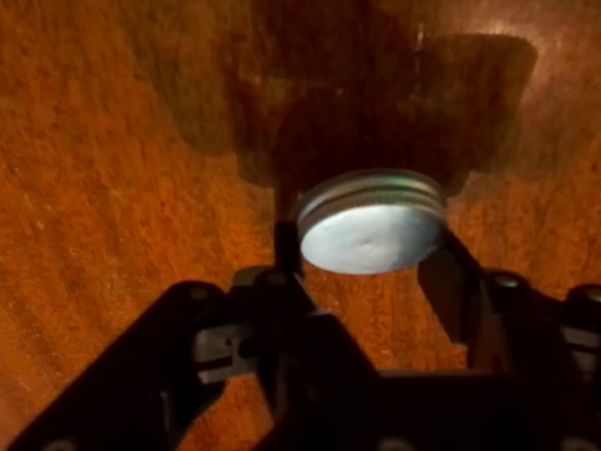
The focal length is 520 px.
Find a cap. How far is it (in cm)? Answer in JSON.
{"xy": [373, 236], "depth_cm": 14.4}
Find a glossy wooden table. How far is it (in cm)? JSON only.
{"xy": [22, 156], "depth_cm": 16.7}
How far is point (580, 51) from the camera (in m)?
0.136
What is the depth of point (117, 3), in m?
0.137
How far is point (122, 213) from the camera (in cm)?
17.7
